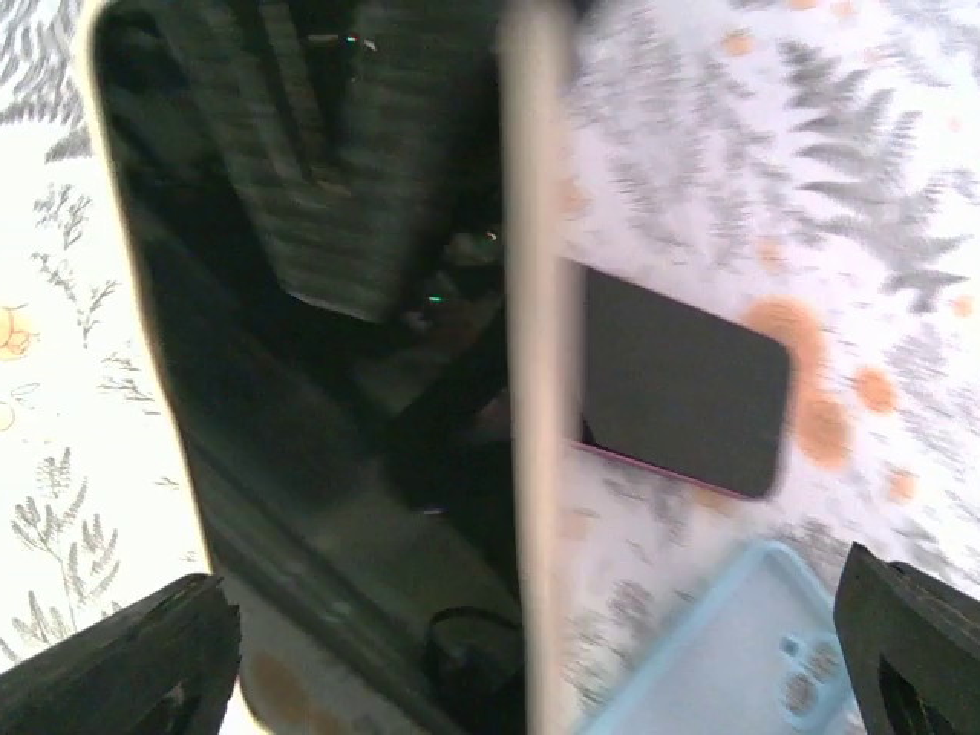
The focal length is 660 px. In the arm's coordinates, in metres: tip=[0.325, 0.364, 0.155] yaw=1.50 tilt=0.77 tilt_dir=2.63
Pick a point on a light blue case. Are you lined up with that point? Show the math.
Light blue case: pixel (743, 672)
Where the gripper would land if it went straight down: (397, 562)
Gap right in the picture: about 0.138 m
Gap up in the picture: about -0.044 m
Picture right, in the arm's axes = (cos(yaw), sin(yaw)) = (cos(1.50), sin(1.50)) = (0.071, 0.997)
Picture up, in the arm's axes = (-sin(yaw), cos(yaw)) = (-0.997, 0.071)
Move = gap right * picture right + gap up * picture up = 0.138 * (0.071, 0.997) + (-0.044) * (-0.997, 0.071) = (0.054, 0.134) m
Target = tip + move = (0.325, 0.364) + (0.054, 0.134) = (0.379, 0.498) m
Length of the move = sqrt(0.054^2 + 0.134^2) = 0.144 m
Lined up (within 0.02 m)? 0.144 >= 0.02, so no
